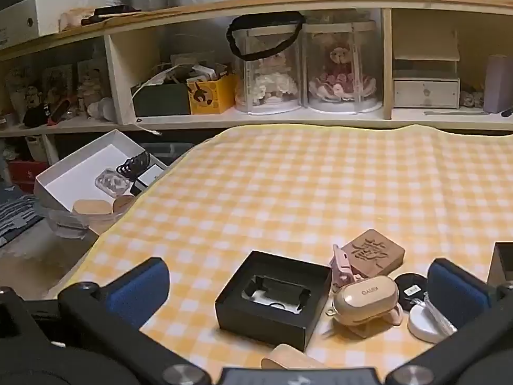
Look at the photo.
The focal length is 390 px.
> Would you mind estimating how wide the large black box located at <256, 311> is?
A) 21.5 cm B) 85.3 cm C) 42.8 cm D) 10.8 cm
D
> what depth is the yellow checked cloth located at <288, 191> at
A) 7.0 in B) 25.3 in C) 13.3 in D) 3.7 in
B
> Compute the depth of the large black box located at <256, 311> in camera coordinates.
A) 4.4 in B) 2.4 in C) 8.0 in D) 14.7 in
D
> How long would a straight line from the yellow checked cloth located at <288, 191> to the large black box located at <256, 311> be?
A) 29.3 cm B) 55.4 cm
A
